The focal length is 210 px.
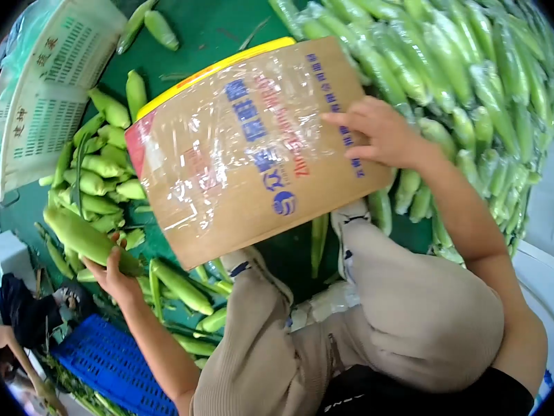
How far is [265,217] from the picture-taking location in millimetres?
358

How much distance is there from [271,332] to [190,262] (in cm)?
19.4

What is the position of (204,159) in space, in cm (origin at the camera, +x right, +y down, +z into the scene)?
(-11.7, -7.9, 32.3)

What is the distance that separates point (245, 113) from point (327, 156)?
151mm

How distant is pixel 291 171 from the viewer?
344mm

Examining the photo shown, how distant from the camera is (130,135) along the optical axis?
1.020 feet

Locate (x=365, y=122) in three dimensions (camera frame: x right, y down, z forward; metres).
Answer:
(0.128, -0.124, 0.271)

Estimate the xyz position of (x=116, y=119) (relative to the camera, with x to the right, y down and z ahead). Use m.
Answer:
(-0.459, -0.250, 0.439)

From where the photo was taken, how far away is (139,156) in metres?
0.317

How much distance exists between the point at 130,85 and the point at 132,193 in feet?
1.021

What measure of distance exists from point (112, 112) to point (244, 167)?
49.6 cm

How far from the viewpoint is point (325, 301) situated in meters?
0.559

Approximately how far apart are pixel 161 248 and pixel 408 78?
0.805m

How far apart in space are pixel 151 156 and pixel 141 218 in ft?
1.160

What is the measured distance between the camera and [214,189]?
340 mm

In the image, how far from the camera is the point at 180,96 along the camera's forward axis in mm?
308

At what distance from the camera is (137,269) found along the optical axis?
1.062ft

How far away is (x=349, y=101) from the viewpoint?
1.023 feet
